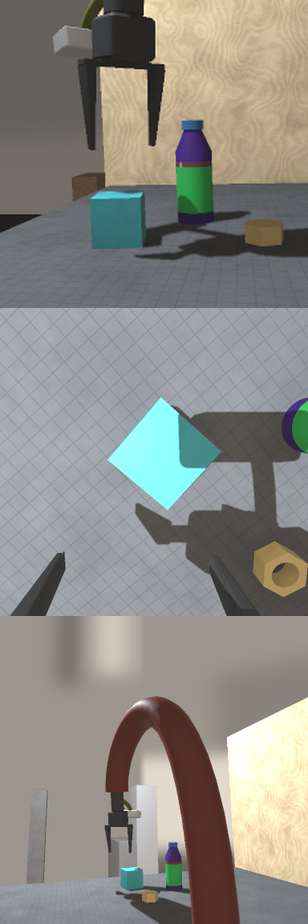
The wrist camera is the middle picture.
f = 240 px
How far must the end effector move forward until its tips are level with the nut, in meters? Digits only.

0.096

How far must the end effector move forward until its tips are level with the block, in meters? Digits only.

0.060

The nut: left or right of the hand?

right

Am I to the right of the block, meaning I should slide left?

no

